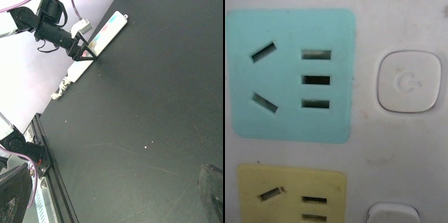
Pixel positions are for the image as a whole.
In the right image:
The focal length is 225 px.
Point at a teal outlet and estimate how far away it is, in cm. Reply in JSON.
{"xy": [289, 75], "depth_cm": 6.2}
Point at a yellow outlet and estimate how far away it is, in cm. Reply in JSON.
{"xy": [291, 215], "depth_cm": 7.4}
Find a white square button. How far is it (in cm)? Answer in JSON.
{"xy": [408, 81], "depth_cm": 5.9}
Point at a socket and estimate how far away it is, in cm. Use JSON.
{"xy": [398, 151], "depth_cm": 6.5}
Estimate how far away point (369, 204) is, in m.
0.070
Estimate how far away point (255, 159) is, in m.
0.071
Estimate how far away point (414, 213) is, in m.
0.067
